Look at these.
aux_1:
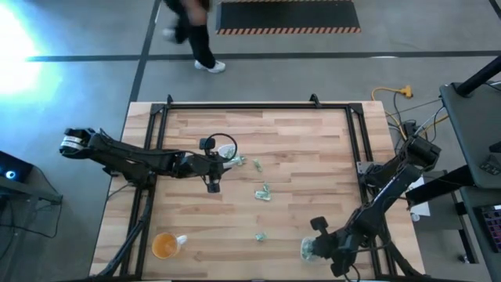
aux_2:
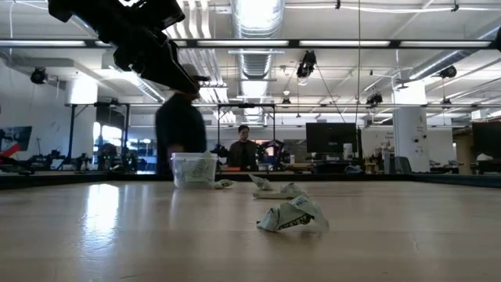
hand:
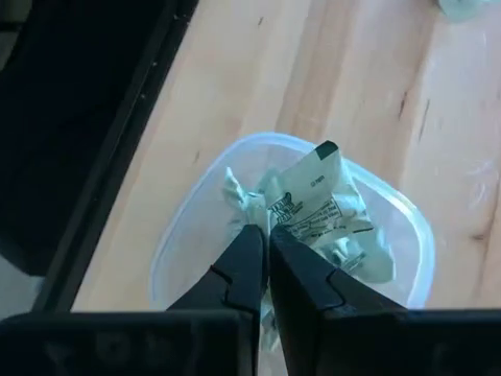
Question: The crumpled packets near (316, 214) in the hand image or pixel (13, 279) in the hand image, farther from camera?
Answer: Pixel (13, 279) in the hand image

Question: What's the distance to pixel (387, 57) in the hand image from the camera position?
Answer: 194 millimeters

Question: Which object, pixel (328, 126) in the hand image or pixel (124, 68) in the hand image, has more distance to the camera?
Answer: Pixel (124, 68) in the hand image

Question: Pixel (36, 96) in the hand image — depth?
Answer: 384 millimeters

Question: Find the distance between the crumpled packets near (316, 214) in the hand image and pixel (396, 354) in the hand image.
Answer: 73 millimeters

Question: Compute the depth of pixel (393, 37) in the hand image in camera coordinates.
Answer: 197 millimeters

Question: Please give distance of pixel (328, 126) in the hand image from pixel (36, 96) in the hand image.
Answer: 359 millimeters

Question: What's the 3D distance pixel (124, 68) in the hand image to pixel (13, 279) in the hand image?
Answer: 824 millimeters

